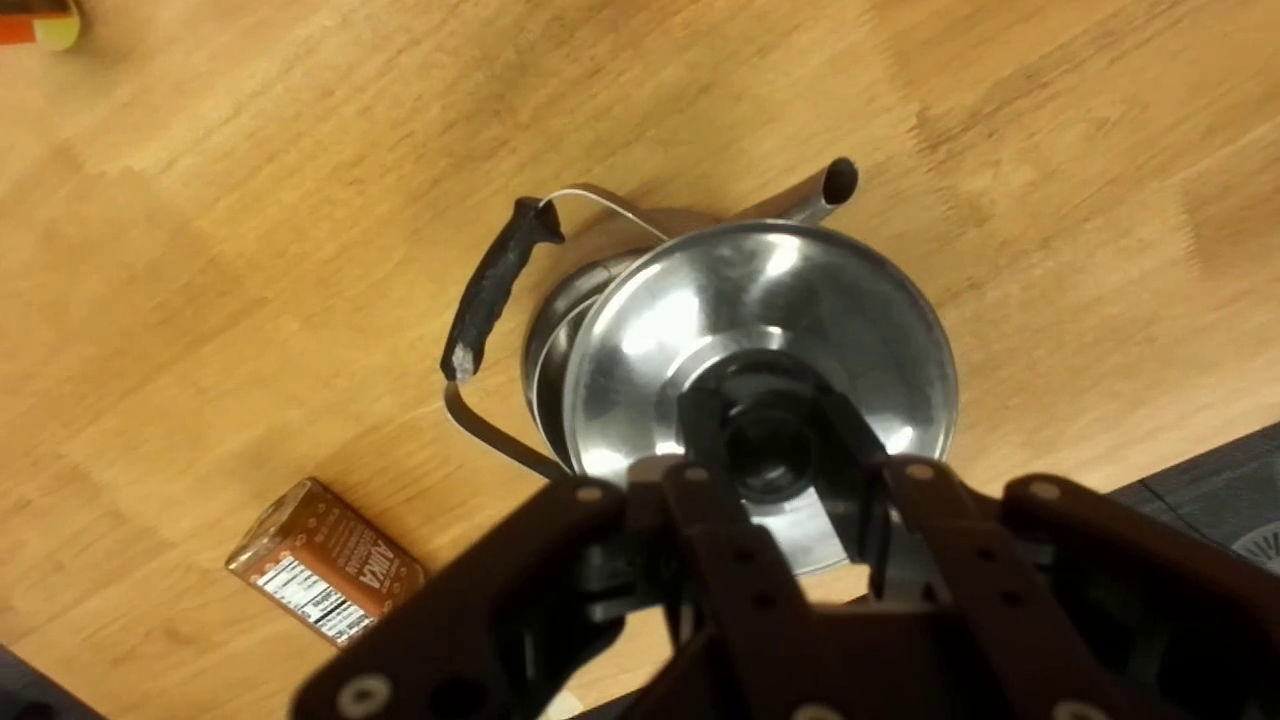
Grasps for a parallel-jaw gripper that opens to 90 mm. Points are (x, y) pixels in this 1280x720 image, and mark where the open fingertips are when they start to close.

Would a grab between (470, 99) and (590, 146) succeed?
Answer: No

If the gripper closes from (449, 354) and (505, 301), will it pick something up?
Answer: No

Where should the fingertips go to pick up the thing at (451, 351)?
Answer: [[430, 329], [523, 339]]

